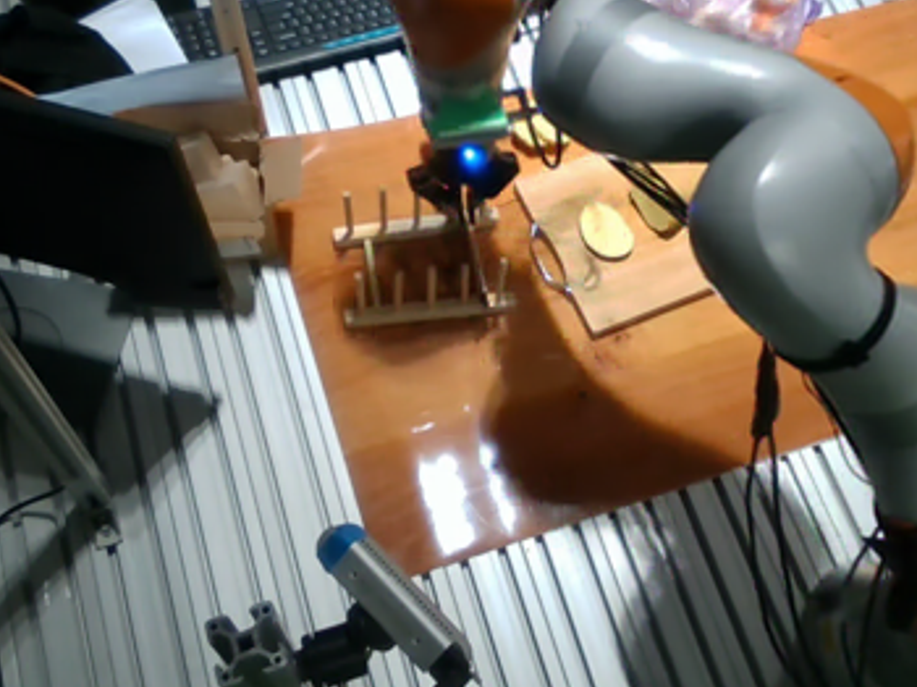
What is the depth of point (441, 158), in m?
1.277
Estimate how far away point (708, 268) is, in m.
0.910
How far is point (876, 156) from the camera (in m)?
0.906
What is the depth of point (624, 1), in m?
0.996
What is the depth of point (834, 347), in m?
0.914
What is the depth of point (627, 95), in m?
0.964
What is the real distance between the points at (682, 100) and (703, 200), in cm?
10.2
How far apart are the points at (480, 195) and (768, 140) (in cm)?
52.8
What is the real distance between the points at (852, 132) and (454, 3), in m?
0.376
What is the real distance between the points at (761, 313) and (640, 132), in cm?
18.7
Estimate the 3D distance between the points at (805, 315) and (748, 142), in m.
0.141
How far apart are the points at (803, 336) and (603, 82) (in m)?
0.261
